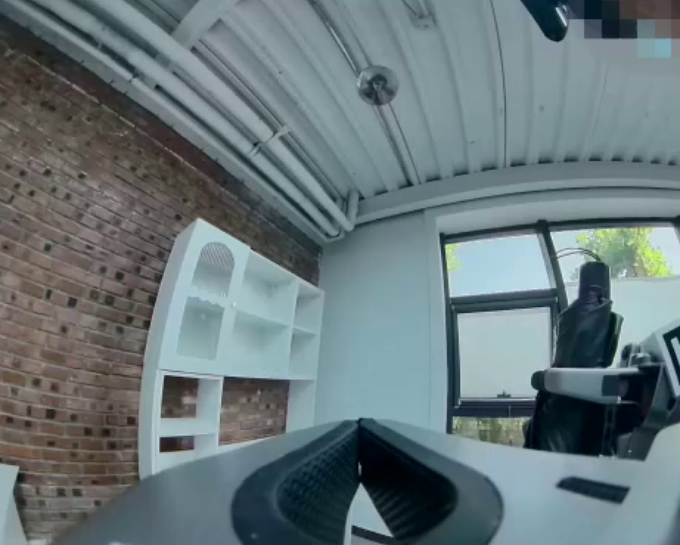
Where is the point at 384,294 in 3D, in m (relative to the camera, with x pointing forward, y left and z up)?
(1.703, -0.346, -0.170)

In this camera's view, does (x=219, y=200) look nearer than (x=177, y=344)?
No

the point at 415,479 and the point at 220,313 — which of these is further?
the point at 220,313

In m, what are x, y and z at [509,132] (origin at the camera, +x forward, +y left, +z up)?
(1.242, -1.183, 1.052)

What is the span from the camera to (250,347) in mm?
1272

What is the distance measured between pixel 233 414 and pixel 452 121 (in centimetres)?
236.3

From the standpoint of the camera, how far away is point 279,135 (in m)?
1.215

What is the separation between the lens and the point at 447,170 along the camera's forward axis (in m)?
1.664

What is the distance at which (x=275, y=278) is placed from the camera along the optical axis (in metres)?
1.409

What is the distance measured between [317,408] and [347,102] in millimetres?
2210

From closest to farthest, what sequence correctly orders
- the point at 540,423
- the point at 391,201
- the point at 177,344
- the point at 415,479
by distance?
the point at 415,479
the point at 540,423
the point at 177,344
the point at 391,201

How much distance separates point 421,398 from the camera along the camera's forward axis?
1.248 m

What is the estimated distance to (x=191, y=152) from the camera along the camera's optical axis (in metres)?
1.190

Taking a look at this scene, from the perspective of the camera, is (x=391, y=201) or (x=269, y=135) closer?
(x=269, y=135)

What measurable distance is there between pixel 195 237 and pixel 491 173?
6.725ft

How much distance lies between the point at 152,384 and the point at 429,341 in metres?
1.529

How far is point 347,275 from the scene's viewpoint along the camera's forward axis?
6.453 feet

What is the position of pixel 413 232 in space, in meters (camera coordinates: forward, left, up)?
(1.808, -0.613, 0.343)

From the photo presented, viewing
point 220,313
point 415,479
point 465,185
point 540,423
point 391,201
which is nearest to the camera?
point 415,479

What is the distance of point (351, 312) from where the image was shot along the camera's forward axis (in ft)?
5.835

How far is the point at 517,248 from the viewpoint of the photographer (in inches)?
62.87

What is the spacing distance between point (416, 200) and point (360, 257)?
689 mm

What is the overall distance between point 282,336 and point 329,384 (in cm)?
64.1
